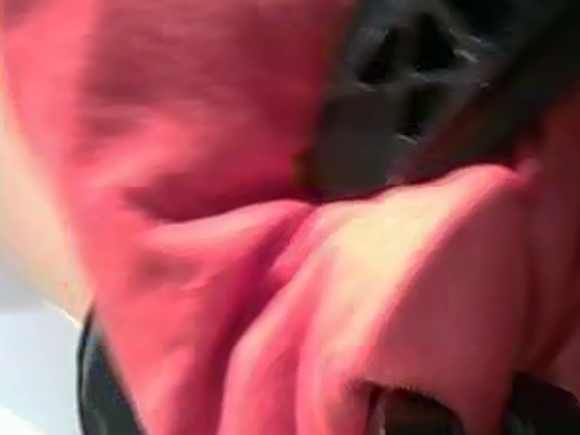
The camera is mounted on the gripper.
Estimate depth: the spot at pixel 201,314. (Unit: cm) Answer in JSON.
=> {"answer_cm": 11.7}
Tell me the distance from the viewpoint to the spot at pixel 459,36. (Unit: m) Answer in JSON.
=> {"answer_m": 0.091}
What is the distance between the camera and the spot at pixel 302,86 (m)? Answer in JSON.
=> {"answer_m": 0.111}
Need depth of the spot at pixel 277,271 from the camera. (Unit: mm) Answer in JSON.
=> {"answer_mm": 113}
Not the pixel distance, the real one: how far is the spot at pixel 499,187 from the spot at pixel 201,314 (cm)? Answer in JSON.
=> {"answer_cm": 4.8}
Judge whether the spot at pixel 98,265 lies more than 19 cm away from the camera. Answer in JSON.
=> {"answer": false}
